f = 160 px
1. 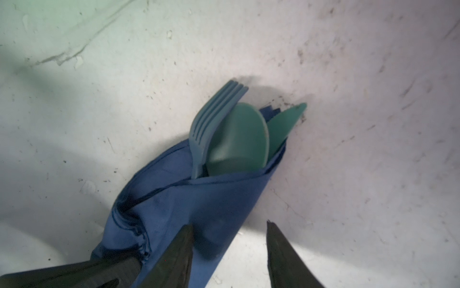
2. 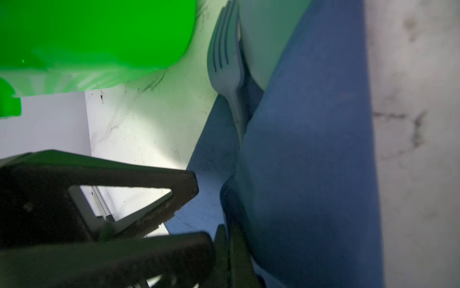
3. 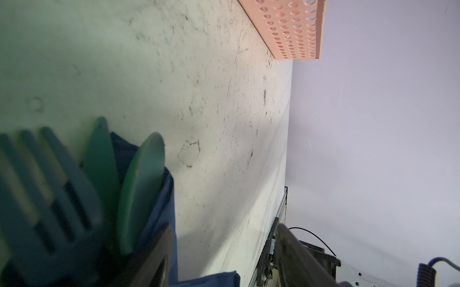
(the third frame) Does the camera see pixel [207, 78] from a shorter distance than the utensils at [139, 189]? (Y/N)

N

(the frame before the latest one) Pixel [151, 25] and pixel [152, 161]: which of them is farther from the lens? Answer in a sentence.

Pixel [152, 161] is the farther one.

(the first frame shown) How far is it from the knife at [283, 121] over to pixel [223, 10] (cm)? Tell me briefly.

Just about 6.8 centimeters.

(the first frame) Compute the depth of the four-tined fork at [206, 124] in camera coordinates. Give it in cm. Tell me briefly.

8.8 centimeters, roughly.

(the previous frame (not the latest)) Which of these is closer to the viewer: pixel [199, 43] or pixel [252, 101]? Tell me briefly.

pixel [252, 101]

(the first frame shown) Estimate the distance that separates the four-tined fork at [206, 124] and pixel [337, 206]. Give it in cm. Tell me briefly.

Somewhere around 8.8 centimeters.

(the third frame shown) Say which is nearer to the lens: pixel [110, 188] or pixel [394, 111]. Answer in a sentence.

Pixel [110, 188] is in front.

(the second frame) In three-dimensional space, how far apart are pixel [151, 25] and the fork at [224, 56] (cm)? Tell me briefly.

Estimated: 4.6 centimeters.

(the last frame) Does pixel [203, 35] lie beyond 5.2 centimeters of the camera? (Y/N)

Y

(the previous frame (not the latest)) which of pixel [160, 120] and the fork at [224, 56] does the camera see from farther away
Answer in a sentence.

My answer is pixel [160, 120].

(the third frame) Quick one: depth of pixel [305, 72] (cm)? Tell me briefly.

62.1 centimeters from the camera.

